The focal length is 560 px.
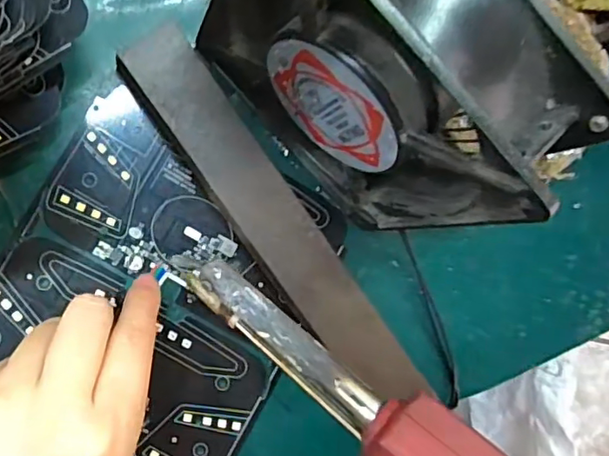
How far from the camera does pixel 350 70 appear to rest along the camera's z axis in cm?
18.2

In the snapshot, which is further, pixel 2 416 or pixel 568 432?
pixel 568 432

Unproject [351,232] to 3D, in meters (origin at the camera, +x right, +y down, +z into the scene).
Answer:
(0.020, 0.002, 0.276)

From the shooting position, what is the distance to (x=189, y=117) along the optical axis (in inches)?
9.29

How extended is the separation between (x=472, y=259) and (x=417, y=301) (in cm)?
3.8

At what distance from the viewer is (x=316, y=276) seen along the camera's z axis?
0.832 ft

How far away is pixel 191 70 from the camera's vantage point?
9.33 inches

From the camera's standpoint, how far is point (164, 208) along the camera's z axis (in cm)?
24.7

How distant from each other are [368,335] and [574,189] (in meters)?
0.14

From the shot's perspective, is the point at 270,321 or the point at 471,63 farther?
the point at 270,321

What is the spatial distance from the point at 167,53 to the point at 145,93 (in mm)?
20

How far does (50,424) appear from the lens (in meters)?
0.17

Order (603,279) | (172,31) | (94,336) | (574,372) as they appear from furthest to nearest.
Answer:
1. (574,372)
2. (603,279)
3. (172,31)
4. (94,336)

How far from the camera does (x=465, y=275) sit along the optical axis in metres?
0.30

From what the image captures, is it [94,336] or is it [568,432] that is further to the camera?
[568,432]

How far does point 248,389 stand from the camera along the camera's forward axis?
0.26m

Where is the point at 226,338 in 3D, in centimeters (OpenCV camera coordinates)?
(-3.8, 5.1, 25.4)

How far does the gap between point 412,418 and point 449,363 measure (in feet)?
0.34

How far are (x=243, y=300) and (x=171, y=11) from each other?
0.13m

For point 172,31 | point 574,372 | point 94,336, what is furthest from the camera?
point 574,372

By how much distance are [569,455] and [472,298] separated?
1.282ft

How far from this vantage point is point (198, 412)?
0.811ft

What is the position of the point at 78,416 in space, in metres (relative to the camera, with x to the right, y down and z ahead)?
(-0.074, 0.062, 0.171)
